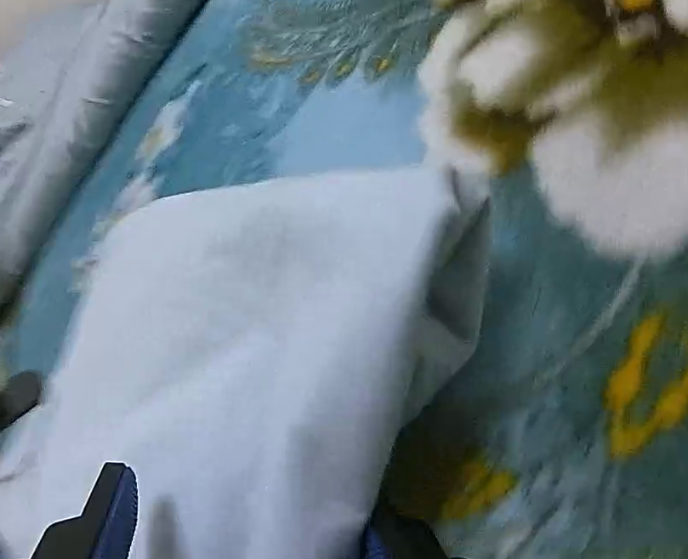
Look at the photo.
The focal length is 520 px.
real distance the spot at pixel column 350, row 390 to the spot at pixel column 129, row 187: 0.383 metres
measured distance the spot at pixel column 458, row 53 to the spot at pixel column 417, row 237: 0.092 metres
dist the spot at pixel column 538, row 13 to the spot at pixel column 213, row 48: 0.317 metres
